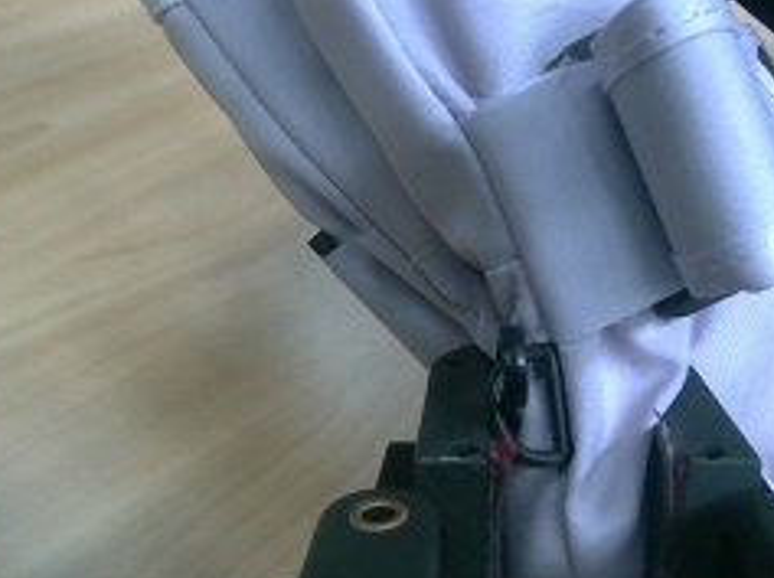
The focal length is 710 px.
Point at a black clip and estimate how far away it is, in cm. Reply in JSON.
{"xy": [527, 360], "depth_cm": 8.4}
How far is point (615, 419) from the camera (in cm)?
8.6
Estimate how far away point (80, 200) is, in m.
0.251
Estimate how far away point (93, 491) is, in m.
0.208
